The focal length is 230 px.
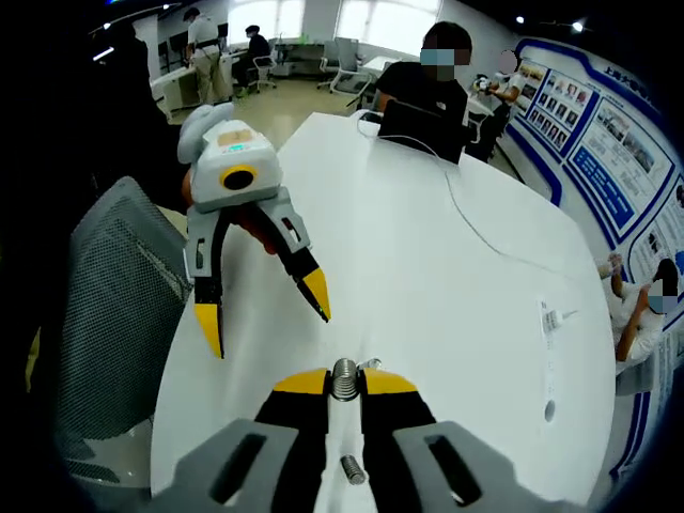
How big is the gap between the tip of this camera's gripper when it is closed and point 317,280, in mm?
90

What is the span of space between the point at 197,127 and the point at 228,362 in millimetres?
230

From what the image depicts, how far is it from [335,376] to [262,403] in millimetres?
149

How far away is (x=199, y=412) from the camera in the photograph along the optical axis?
0.558ft

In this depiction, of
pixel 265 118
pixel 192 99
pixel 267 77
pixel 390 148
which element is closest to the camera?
pixel 390 148

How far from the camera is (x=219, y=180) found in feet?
0.433

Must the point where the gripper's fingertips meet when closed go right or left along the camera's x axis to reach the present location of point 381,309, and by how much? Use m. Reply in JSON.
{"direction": "right", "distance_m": 0.039}

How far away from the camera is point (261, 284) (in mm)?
264

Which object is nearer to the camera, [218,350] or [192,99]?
[218,350]

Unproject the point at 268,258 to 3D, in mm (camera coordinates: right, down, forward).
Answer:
(-102, -8, 286)

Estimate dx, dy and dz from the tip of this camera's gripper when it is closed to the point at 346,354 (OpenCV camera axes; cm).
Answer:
(-0.3, 3.9, 11.2)

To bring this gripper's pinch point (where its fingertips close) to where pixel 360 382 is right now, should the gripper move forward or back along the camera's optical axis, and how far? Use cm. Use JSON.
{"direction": "back", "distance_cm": 2.2}

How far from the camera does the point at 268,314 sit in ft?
0.809

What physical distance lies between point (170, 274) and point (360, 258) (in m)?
0.264

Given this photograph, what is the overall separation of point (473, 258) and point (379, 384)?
1.086ft

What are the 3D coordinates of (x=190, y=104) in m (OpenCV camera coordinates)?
(-2.265, -2.335, 2.061)

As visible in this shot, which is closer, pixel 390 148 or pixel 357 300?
pixel 357 300

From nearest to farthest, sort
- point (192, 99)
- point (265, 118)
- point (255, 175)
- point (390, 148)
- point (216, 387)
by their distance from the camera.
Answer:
point (255, 175)
point (216, 387)
point (390, 148)
point (265, 118)
point (192, 99)

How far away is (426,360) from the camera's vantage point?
24.4 cm

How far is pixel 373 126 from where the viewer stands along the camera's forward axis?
0.544 metres

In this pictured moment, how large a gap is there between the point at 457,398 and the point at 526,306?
0.226 m

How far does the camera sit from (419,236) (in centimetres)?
34.5

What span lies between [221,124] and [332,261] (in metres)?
0.213

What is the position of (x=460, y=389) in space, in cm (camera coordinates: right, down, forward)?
(14.5, 15.9, 22.6)

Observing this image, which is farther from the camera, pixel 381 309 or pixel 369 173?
pixel 369 173

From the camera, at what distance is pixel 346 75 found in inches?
61.24

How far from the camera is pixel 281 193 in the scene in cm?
19.7
